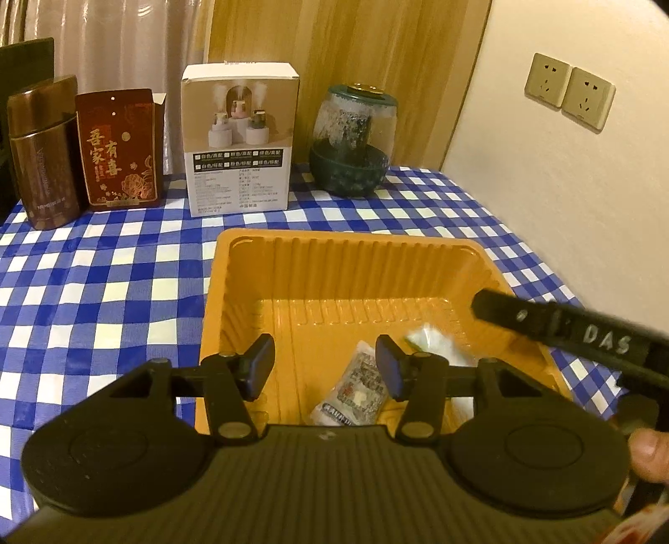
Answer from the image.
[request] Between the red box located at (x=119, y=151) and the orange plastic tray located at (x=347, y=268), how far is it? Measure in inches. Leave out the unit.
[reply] 12.2
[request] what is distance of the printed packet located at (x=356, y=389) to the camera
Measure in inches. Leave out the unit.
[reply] 8.4
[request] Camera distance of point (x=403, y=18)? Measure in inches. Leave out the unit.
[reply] 15.5
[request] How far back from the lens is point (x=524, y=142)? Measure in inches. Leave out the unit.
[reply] 17.4
